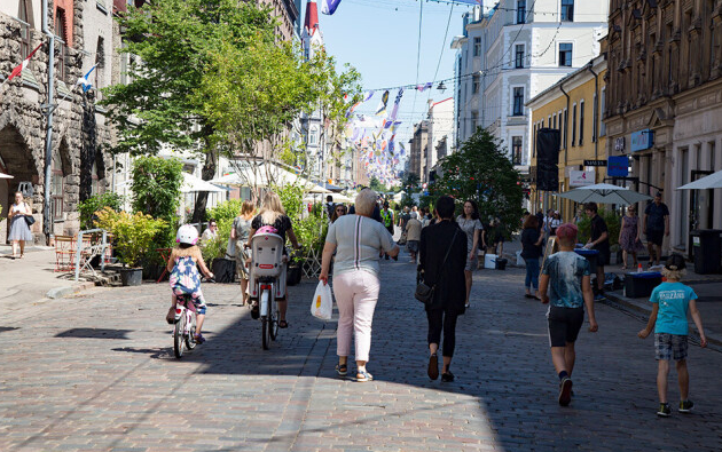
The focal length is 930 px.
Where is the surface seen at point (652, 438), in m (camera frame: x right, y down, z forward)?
(2.12, 1.55, 6.76)

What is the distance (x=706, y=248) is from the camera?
22839 mm

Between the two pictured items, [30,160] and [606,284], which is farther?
[30,160]

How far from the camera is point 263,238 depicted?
10604 millimetres

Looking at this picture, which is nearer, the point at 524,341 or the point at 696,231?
the point at 524,341

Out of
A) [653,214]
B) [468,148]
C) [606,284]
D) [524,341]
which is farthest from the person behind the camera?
[468,148]

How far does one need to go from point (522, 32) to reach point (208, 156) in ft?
120

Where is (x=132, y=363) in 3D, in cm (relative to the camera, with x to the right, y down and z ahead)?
(-231, 139, 941)

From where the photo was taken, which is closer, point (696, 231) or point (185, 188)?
point (696, 231)

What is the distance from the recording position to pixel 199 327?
10.3m

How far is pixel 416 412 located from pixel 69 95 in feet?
85.2

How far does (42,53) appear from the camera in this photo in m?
28.0

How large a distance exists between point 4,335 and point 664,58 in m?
25.8

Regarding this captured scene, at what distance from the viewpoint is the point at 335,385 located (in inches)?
331

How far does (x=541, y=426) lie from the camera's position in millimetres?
7017

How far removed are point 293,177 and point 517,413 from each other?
26028 mm

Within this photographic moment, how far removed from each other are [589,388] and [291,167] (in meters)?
22.9

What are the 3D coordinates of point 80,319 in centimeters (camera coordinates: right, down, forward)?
(-399, 134, 1325)

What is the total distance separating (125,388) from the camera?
8.06 metres

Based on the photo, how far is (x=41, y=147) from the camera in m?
28.1

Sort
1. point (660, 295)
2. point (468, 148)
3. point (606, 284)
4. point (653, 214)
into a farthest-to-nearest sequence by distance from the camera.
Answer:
point (468, 148)
point (653, 214)
point (606, 284)
point (660, 295)

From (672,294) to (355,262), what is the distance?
2.80m

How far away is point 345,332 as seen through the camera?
8.83 metres
